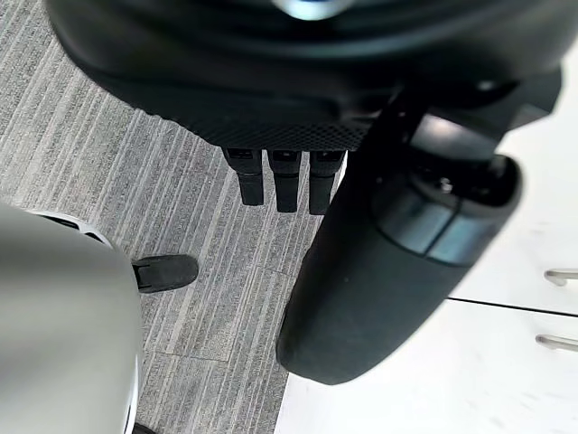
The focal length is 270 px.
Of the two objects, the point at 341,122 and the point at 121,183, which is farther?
the point at 121,183

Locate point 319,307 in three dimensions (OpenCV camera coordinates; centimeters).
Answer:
(0.4, 1.8, 6.2)

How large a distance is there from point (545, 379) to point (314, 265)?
32.7 centimetres

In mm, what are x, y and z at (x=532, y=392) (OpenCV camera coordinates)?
(224, 159, 257)

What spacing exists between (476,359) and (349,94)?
36.8 centimetres

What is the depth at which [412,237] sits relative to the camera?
0.154ft

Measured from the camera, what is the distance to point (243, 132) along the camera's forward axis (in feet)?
0.233

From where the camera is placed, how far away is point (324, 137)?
7.1 cm

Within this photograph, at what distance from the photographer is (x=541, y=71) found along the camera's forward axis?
4.4 centimetres

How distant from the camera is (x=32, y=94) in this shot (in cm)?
47.4

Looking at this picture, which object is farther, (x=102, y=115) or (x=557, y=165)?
(x=102, y=115)

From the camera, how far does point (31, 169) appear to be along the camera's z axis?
1.552 ft

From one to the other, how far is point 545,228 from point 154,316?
63.8cm

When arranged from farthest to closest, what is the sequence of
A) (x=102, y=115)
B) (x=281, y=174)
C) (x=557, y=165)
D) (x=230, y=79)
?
(x=102, y=115), (x=557, y=165), (x=281, y=174), (x=230, y=79)

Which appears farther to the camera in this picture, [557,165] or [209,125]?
[557,165]

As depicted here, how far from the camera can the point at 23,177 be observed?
18.43 inches

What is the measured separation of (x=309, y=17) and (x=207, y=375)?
0.665m

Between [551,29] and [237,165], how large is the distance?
11.1cm

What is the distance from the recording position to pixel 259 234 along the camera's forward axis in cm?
64.1

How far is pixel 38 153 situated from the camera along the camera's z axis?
477 mm

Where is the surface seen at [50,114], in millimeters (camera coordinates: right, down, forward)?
(-457, -208, 486)

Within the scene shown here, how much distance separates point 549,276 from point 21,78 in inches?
32.85

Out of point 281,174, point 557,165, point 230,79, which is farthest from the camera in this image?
point 557,165
